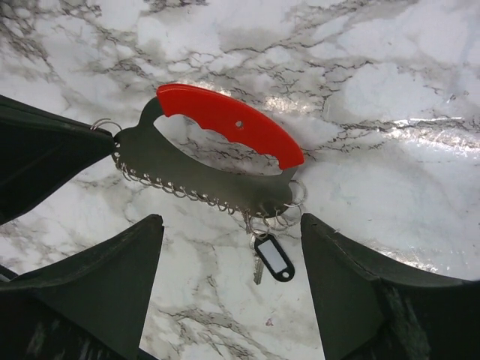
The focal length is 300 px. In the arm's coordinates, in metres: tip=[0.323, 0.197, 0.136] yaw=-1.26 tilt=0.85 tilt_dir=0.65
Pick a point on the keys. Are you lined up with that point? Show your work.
Keys: at (273, 256)
Going straight down, the gripper lands at: (276, 196)
Offset right in the image ≈ -0.009 m
Offset up in the image ≈ -0.060 m
Image right, in the arm's axes = (cos(yaw), sin(yaw)) = (cos(-1.26), sin(-1.26)) = (0.306, -0.952)
Image up, in the arm's axes = (-sin(yaw), cos(yaw)) = (0.952, 0.306)
Move = offset right · image right + offset up · image up = -0.009 · (0.306, -0.952) + (-0.060) · (0.952, 0.306) = (-0.060, -0.010) m
New position = tip + move = (0.323, 0.197) + (-0.060, -0.010) = (0.263, 0.187) m
Length of the move = √((-0.060)² + (-0.010)²) = 0.061 m
Lined up (within 0.02 m)? 0.061 ≥ 0.02, so no
